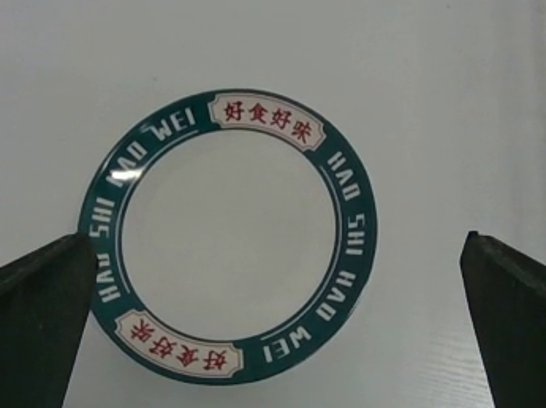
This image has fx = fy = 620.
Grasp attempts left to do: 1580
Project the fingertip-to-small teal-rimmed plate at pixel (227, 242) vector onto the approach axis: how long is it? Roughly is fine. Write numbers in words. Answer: Thirteen centimetres
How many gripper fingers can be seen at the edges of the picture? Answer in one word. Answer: Two
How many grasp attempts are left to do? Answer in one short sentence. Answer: There are 1580 grasp attempts left to do.
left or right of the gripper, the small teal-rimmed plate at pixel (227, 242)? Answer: Left
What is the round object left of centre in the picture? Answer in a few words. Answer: A plate with a patterned rim
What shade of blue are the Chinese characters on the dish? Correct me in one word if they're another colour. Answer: Red
